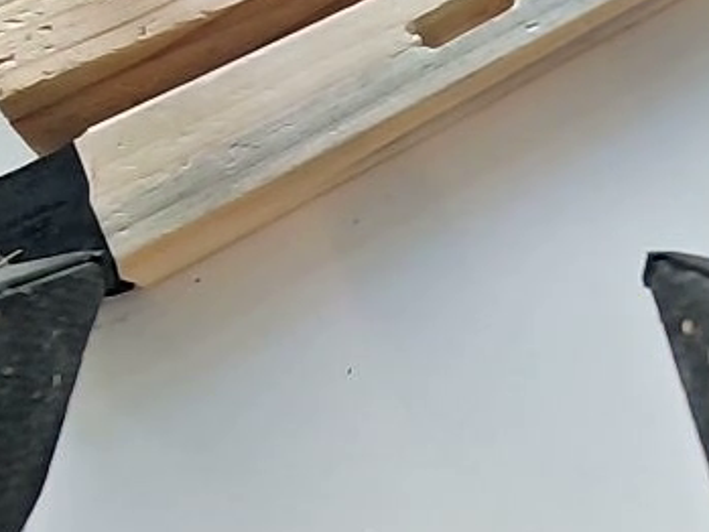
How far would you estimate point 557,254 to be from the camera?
147 millimetres

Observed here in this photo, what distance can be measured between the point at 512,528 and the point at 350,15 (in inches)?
4.76

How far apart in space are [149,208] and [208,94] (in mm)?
29

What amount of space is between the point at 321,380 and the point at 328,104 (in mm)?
62

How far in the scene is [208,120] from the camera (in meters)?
0.138

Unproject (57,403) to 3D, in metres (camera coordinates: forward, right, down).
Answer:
(0.088, -0.040, 0.018)

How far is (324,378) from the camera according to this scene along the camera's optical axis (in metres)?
0.139

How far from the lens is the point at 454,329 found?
141mm

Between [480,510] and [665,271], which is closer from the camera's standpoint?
[665,271]

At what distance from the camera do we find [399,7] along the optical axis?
0.486 ft

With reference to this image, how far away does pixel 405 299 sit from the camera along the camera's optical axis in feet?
0.474

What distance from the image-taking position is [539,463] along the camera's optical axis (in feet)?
0.427

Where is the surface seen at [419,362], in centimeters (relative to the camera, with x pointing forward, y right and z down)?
(13.9, 1.5, 2.2)

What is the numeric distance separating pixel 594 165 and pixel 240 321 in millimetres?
97

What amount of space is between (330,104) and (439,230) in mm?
40

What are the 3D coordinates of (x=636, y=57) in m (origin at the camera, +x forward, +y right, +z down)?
(0.166, 0.080, -0.059)

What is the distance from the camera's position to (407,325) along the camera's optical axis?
5.60 inches

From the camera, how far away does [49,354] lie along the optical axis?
87mm

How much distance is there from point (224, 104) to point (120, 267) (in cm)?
4.2

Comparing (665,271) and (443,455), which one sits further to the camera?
(443,455)
